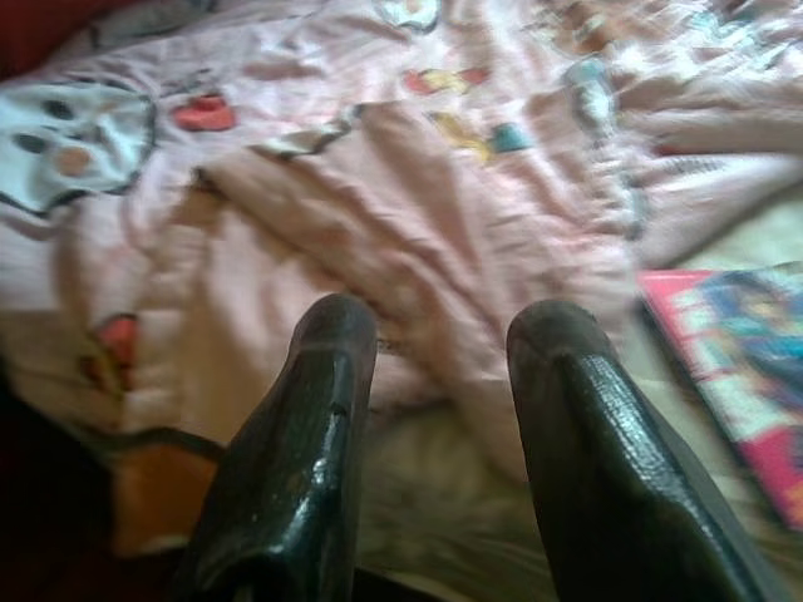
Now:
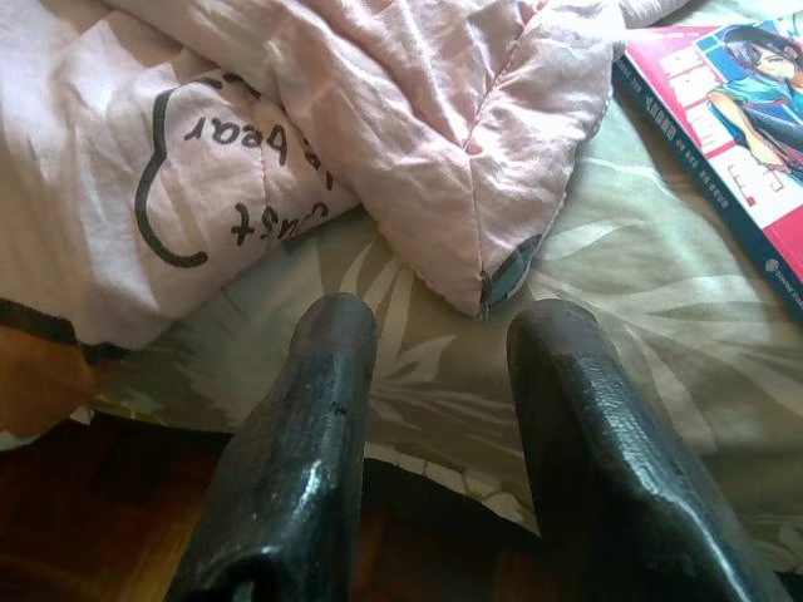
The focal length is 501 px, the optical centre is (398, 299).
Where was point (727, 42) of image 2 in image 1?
[719, 285]
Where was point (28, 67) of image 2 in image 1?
[245, 289]
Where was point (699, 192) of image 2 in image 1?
[700, 406]
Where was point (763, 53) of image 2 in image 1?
[747, 297]
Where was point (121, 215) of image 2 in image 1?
hidden
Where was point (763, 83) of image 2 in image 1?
[747, 322]
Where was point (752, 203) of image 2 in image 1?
[736, 421]
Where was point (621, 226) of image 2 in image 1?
hidden
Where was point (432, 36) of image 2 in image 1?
[506, 289]
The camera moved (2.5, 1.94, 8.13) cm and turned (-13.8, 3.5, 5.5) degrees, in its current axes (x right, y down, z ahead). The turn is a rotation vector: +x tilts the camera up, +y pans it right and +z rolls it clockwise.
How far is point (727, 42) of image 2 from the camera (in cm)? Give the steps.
Match in image 1: (719, 285)
Lens distortion: small
Corrected for the turn = (719, 285) rotated by (13.8, -3.5, -5.5) degrees = (681, 134)
Disparity in y = 134 - 42 = 92 px
Pixels from centre = 134 - 299 = -165 px
Depth = (focal length * move down - pixels from centre * move ahead) / disparity = (501 * 1.94 - (-165) * 8.13) / 92 = (971.94 - (-1341.45)) / 92 = 2313.39 / 92 = 25.1 cm
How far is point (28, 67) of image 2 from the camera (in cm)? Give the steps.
Match in image 1: (245, 289)
Lens distortion: small
Corrected for the turn = (245, 289) rotated by (13.8, -3.5, -5.5) degrees = (199, 181)
Disparity in x = 199 - 28 = 171 px
Pixels from centre = 199 - 398 = -199 px
Depth = (focal length * move right - pixels from centre * move ahead) / disparity = (501 * 2.5 - (-199) * 8.13) / 171 = (1252.5 - (-1617.87)) / 171 = 2870.37 / 171 = 16.8 cm
